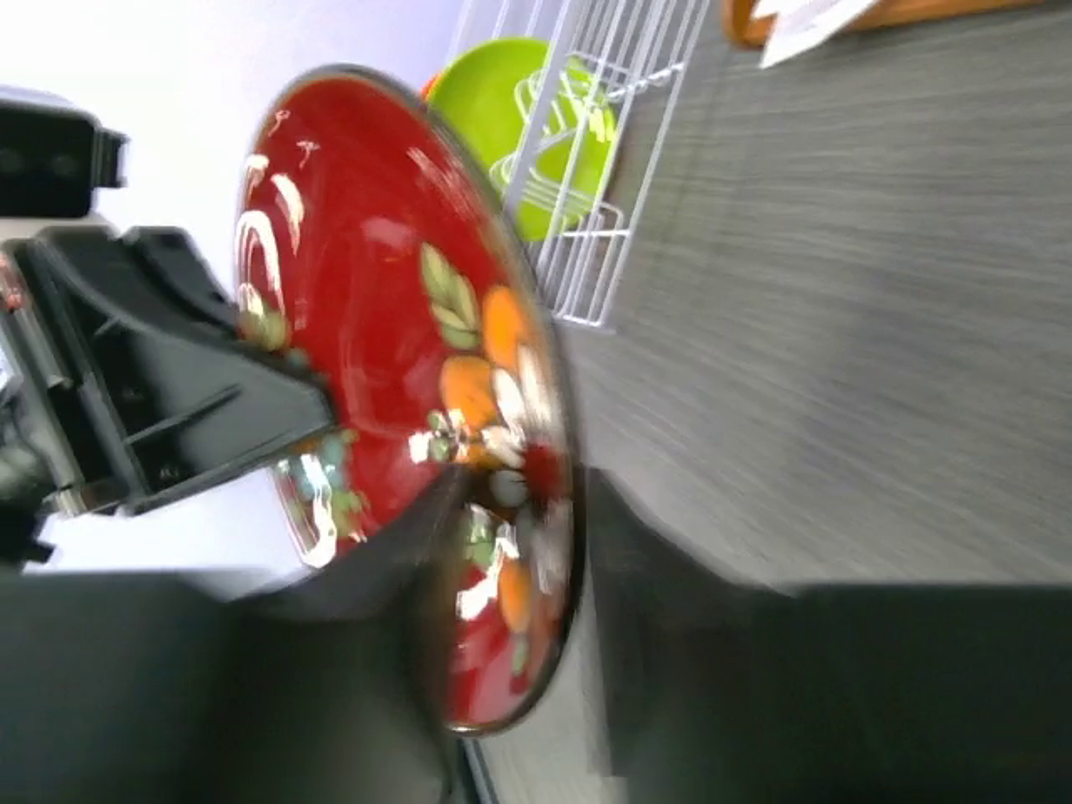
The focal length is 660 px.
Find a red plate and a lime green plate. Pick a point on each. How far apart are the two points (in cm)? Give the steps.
Red plate: at (386, 272), depth ≈ 16.5 cm
Lime green plate: at (471, 92), depth ≈ 48.8 cm
Gap in the image plane ≈ 19.8 cm
Depth gap = 48.8 - 16.5 = 32.3 cm
Distance = sqrt(gap in the image plane^2 + depth gap^2) = sqrt(19.8^2 + 32.3^2) = 37.9 cm
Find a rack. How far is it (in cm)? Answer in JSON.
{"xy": [630, 46], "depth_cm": 54.1}
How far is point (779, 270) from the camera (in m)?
0.325
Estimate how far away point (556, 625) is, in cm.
12.2
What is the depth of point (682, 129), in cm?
43.8
